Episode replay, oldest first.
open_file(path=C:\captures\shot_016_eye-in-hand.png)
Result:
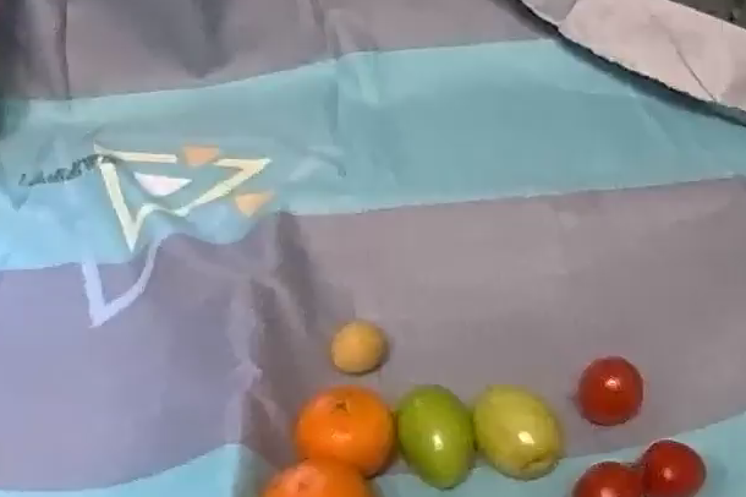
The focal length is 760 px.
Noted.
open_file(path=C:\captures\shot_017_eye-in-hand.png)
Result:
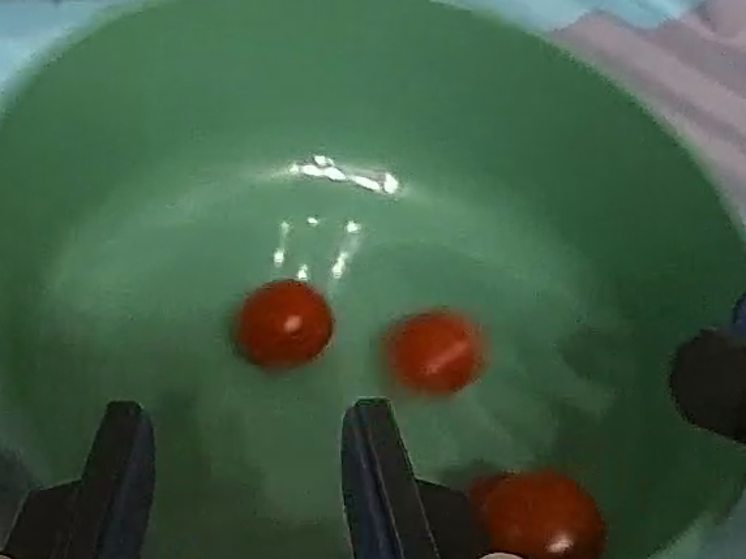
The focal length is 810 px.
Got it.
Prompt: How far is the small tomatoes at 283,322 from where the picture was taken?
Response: roughly 9.1 inches

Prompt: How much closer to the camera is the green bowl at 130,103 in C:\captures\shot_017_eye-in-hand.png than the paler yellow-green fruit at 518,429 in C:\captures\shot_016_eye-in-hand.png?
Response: 2.7 inches

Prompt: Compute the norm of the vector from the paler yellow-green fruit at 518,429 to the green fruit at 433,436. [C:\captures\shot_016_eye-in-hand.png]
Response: roughly 1.4 inches

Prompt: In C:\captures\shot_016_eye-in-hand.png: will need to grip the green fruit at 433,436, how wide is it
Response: roughly 1.3 inches

